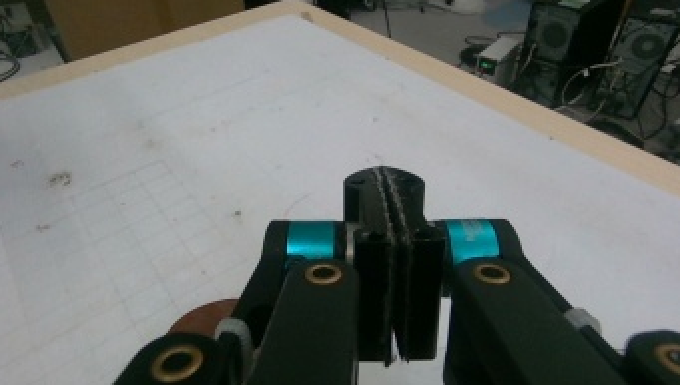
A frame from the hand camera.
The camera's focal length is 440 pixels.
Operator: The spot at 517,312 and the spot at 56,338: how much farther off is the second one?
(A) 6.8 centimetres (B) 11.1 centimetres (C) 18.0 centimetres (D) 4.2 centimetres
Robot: (C)
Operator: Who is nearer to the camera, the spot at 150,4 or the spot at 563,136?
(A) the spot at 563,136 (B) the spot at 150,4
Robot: (A)
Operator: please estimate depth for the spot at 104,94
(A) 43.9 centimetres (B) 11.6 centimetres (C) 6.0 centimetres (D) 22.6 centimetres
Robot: (A)
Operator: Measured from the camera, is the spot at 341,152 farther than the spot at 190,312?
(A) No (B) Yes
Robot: (B)
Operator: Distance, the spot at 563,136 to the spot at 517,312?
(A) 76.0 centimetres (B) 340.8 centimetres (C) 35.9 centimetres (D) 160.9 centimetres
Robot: (C)
